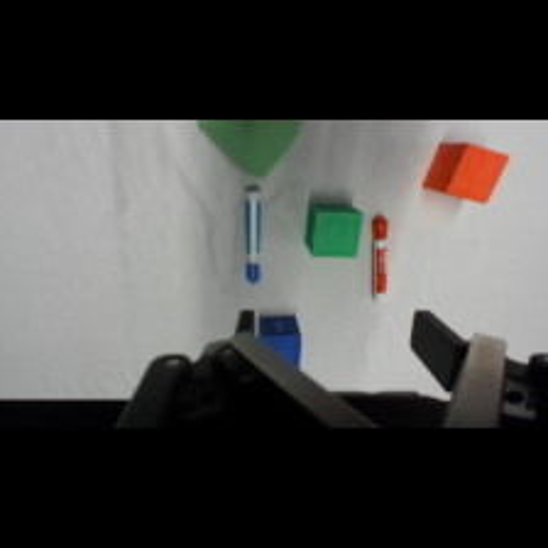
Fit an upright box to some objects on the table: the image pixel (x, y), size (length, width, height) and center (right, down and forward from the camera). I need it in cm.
orange cube: [470, 172], [5.9, 5.4, 5.6], [22.1, -12.0, 35.4] cm
green cube: [331, 231], [6.1, 5.8, 5.0], [7.0, -5.8, 37.0] cm

